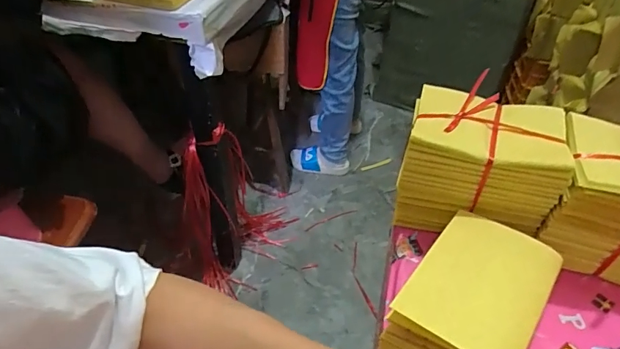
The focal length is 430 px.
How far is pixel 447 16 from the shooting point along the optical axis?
170.9 centimetres

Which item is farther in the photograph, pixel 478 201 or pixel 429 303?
pixel 478 201

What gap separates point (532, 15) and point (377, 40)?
0.846 meters

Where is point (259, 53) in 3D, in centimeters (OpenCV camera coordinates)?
(-14.9, -35.4, 126.0)

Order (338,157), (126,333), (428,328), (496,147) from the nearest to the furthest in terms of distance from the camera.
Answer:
(126,333) < (428,328) < (496,147) < (338,157)

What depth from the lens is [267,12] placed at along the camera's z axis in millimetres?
1151

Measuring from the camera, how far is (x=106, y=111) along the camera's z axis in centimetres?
113.8

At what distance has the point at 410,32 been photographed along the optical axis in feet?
5.987

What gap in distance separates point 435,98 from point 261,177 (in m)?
1.291

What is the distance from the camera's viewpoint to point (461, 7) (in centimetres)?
167.0

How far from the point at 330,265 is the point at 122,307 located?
1112 mm

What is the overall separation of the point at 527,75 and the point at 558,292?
130.4 cm

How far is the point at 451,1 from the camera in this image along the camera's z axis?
1.649 m

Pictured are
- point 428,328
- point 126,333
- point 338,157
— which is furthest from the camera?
point 338,157

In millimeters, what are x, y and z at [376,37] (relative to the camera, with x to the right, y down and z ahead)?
(348, -718, 2267)

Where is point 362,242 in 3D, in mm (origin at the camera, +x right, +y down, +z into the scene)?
(174, 226, 1436)

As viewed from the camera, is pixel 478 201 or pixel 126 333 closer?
pixel 126 333

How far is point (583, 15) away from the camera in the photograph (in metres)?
1.360

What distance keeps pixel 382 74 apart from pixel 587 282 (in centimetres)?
168.8

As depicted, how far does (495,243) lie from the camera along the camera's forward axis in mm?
440

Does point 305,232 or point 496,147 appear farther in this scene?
point 305,232

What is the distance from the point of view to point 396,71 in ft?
6.594

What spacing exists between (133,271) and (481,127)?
14.86 inches
